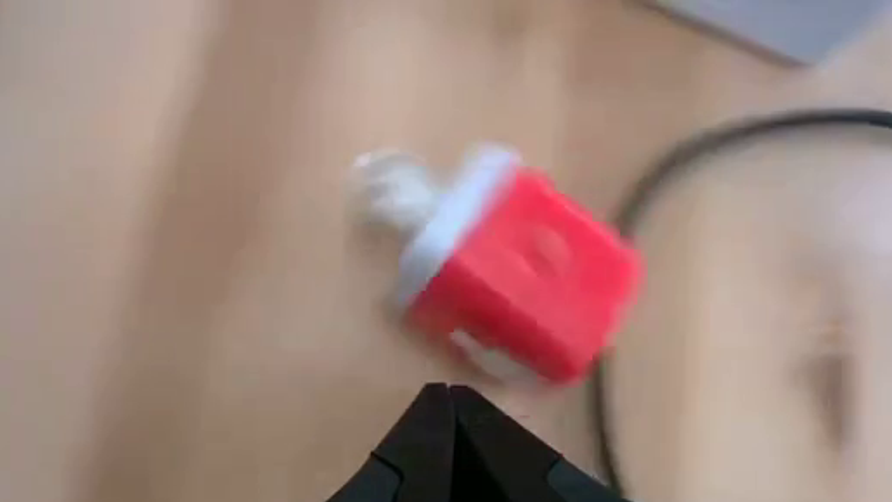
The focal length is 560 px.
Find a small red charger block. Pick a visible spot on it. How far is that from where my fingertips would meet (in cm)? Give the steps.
Where the fingertips would meet: at (454, 416), depth ≈ 11.0 cm
Small red charger block: at (520, 269), depth ≈ 9.6 cm
Forward = object depth − fingertip depth = 9.6 − 11.0 = -1.4 cm
Right of the fingertips ≈ 1.0 cm
Down from the fingertips ≈ -2.7 cm
Distance = √(forward² + right² + down²) = √((-1.4)² + 1.0² + (-2.7)²) = 3.2 cm
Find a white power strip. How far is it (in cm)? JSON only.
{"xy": [797, 28], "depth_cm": 14.6}
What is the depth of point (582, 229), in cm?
10.0
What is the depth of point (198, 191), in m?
0.116
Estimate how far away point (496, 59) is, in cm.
13.3
